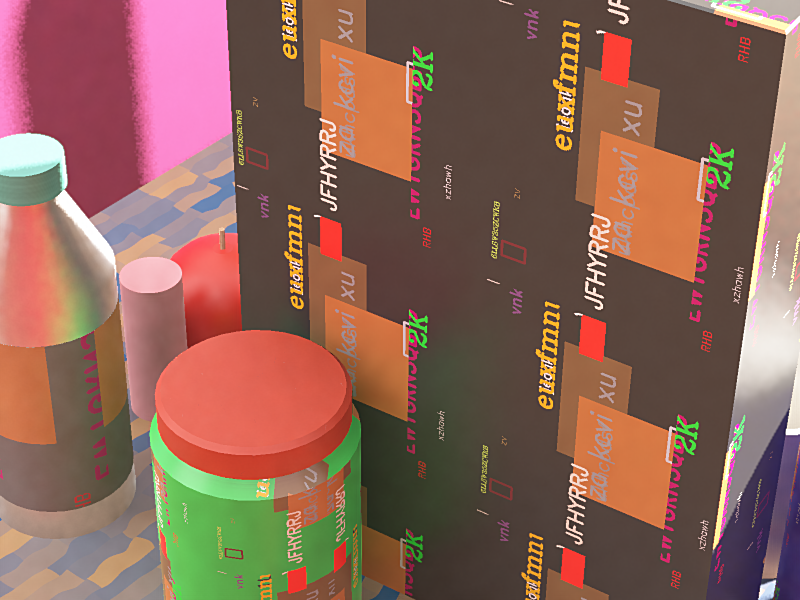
From the lens, pixel <210, 329> is about 85cm away.
The camera depth at pixel <604, 577> is 70cm.
In this image, the depth of the jar near <257, 471> is roughly 67cm.
Weighing pixel <318, 541> against the cylinder near <151, 325> for camera distance, the nearer is pixel <318, 541>.
The camera sees the bottle near <58, 355> at a depth of 74cm.
Of pixel <238, 386> and pixel <226, 255>, the one nearer the lens is pixel <238, 386>.
From where the picture was taken, pixel <476, 29> is about 61cm away.
Measured from the camera, pixel <796, 510> is 71cm away.
